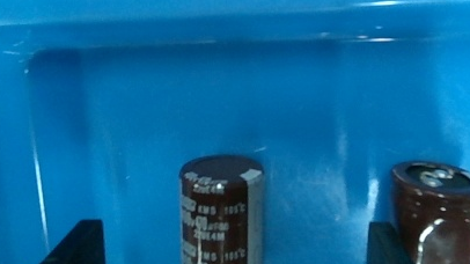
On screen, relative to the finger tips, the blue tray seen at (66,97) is higher.
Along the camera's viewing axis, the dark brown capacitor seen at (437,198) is 5.6 inches out.
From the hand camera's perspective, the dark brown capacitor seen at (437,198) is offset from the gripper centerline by 1.0 inches up.
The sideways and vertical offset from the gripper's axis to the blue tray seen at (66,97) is 2.7 inches left and 2.1 inches up.
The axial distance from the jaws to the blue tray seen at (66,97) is 0.7 inches.
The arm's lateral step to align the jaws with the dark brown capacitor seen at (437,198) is 2.6 inches right.
